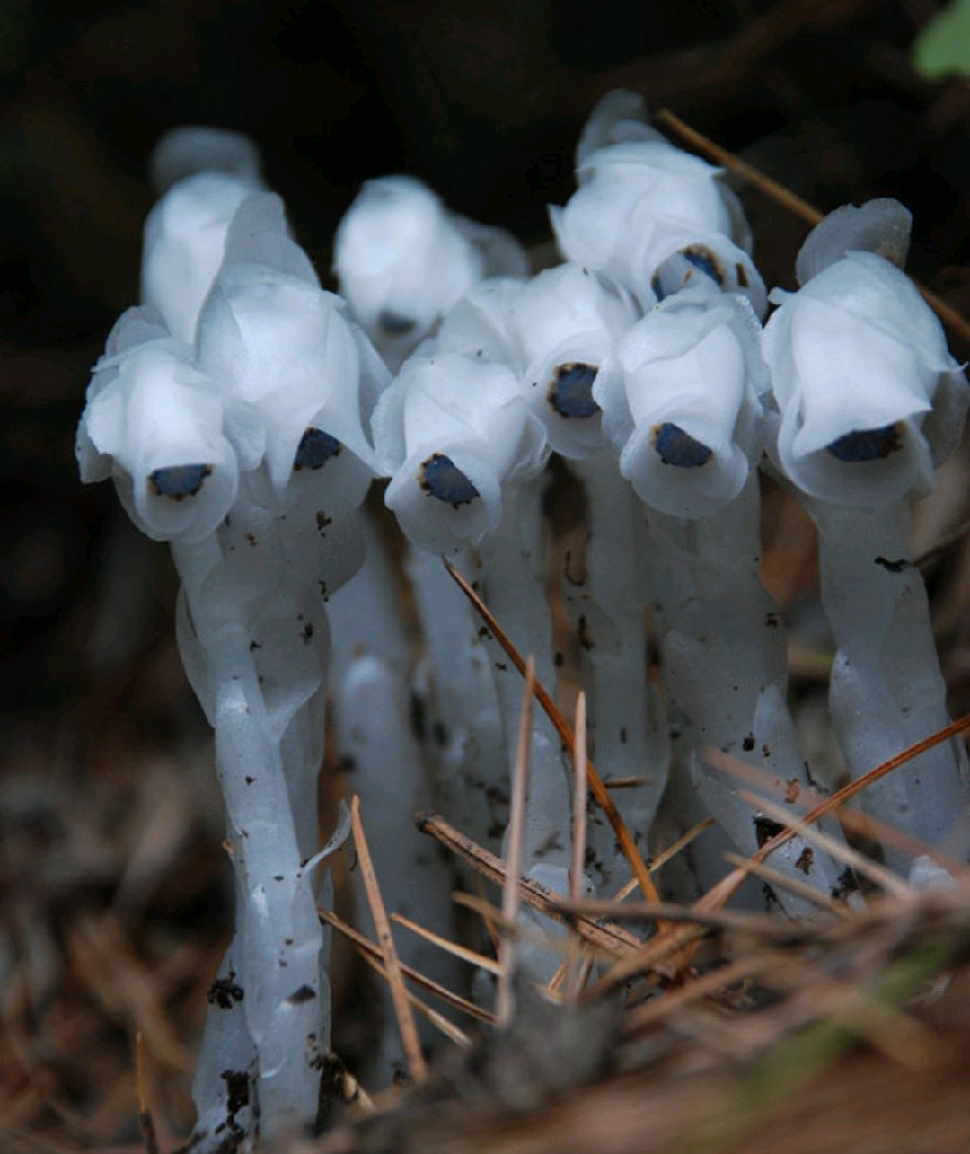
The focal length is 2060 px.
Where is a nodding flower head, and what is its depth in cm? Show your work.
Pixel: (291, 357)
Edges: (238, 213), (348, 506)
Span in the image = √((348 − 238)² + (506 − 213)²) = 313 px
Physical span ≈ 2.0 cm
Distance from the camera = focal length × physical span / span in the image = 2060 × 2.0 / 313 = 13.2 cm
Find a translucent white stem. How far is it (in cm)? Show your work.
Pixel: (389, 779)
Edges: (366, 525), (403, 1070)
Span in the image = √((403 − 366)² + (1070 − 525)²) = 546 px
Physical span ≈ 4.1 cm
Distance from the camera = focal length × physical span / span in the image = 2060 × 4.1 / 546 = 15.5 cm
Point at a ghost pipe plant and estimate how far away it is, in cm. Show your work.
Pixel: (251, 611)
Edges: (245, 202), (273, 1130)
Span in the image = √((273 − 245)² + (1130 − 202)²) = 928 px
Physical span ≈ 6.0 cm
Distance from the camera = focal length × physical span / span in the image = 2060 × 6.0 / 928 = 13.3 cm
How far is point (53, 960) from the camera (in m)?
0.174
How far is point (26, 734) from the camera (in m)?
0.204
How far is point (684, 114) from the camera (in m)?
0.187
